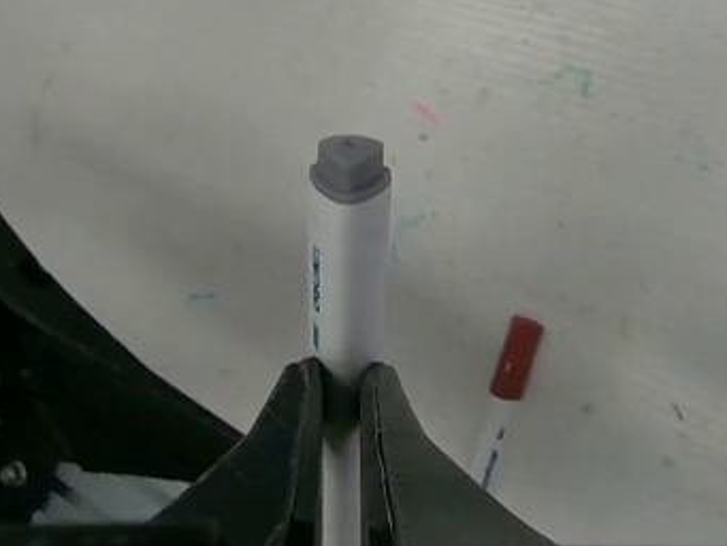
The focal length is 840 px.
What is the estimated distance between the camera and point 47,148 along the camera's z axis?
1.458ft

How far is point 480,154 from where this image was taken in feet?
1.07

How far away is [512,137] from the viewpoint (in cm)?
32.1

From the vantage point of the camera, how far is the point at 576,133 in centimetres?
30.9

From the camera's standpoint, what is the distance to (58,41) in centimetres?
44.0

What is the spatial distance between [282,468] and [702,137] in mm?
241

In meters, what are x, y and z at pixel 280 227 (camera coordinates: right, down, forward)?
(-0.037, -0.021, 0.373)

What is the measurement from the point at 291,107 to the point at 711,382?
8.02 inches

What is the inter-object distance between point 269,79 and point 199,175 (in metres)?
0.06

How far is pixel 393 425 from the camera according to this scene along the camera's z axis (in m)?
0.11

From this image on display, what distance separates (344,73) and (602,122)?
0.370 ft

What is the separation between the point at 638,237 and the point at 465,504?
0.770ft

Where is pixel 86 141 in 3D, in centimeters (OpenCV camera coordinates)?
(-14.4, -6.8, 43.1)

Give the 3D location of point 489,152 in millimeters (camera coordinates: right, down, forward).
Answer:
(49, -47, 326)

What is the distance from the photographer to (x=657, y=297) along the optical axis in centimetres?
29.7

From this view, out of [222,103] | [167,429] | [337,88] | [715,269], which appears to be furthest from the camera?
[222,103]

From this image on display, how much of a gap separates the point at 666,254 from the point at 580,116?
59mm

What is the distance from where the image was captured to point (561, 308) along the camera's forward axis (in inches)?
12.35

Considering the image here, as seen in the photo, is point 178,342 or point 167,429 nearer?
point 167,429

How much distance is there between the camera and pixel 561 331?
314 millimetres

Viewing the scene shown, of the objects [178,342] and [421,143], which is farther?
[178,342]

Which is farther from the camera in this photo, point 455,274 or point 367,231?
point 455,274

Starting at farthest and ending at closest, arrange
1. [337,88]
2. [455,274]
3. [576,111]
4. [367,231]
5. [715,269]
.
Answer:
1. [337,88]
2. [455,274]
3. [576,111]
4. [715,269]
5. [367,231]
